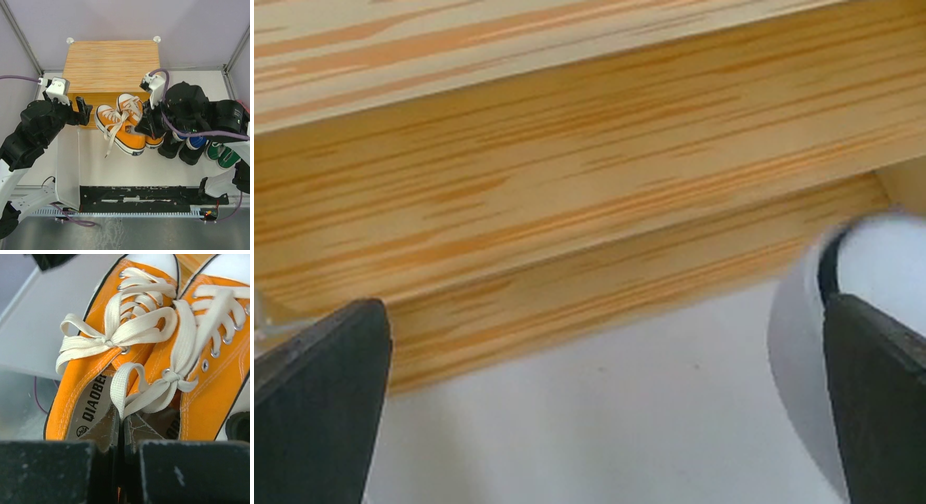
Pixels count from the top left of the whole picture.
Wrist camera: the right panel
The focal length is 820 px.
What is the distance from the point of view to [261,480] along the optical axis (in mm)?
102

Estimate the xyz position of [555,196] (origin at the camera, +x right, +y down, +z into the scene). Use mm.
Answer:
(-17, -28, 407)

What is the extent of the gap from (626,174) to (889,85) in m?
0.159

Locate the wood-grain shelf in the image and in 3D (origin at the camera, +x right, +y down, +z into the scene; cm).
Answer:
[561,145], at (-1.4, -5.4, 41.7)

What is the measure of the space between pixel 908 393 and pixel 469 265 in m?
0.305

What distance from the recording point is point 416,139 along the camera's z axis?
0.414 metres

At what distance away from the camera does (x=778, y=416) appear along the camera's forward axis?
0.528 m

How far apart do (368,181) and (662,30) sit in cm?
20.7

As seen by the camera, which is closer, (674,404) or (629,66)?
(629,66)

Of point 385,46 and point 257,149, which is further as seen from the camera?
point 257,149

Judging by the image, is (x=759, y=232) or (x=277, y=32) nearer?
(x=277, y=32)

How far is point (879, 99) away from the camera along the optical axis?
1.438ft

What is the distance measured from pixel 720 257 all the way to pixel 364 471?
1.431ft

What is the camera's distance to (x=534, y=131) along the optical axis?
420mm

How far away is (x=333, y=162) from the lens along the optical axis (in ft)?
1.332

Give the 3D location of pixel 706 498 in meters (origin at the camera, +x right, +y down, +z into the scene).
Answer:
(0.071, 0.150, 0.506)

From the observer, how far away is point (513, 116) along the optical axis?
42.2 centimetres

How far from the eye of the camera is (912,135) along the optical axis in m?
0.431
